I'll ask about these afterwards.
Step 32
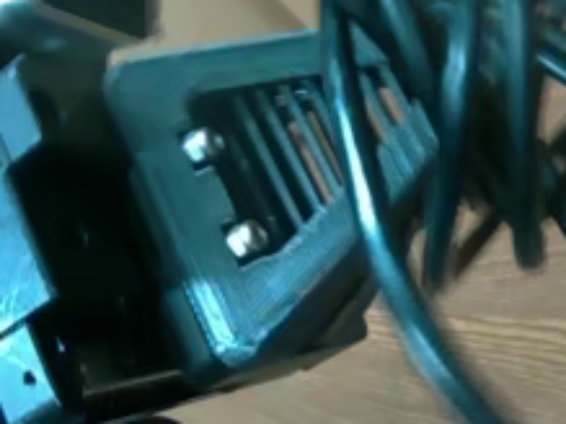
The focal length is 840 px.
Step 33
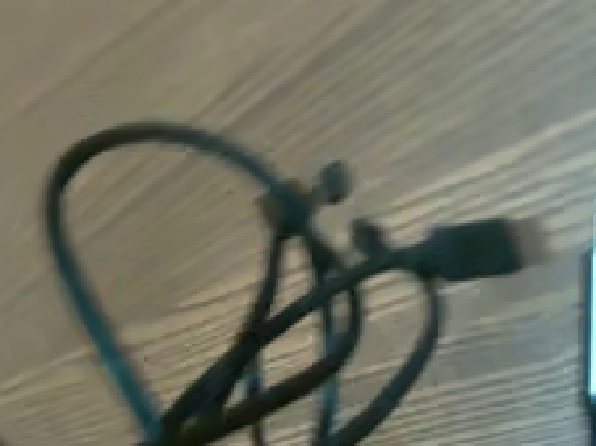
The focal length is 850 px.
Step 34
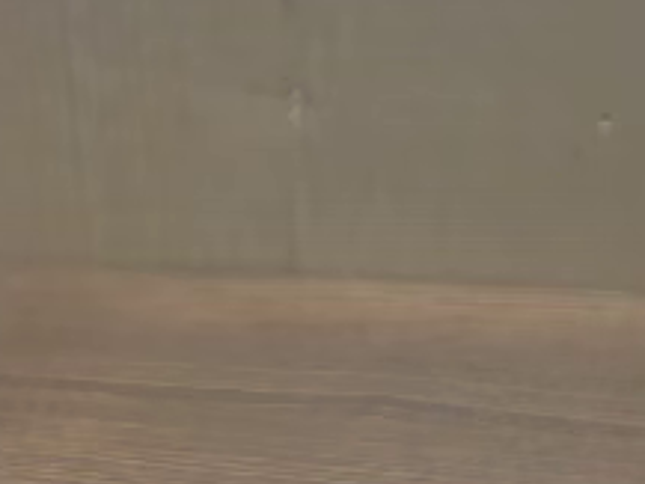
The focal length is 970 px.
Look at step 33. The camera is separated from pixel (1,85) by 660 mm.
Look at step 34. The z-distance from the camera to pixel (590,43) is 565 mm.
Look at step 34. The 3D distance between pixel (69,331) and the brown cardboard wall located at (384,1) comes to 273 mm.
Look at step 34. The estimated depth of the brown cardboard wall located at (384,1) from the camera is 585 mm.
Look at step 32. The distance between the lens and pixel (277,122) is 165 mm.
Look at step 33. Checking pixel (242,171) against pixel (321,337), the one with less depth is pixel (321,337).
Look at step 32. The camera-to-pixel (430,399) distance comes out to 582 mm.
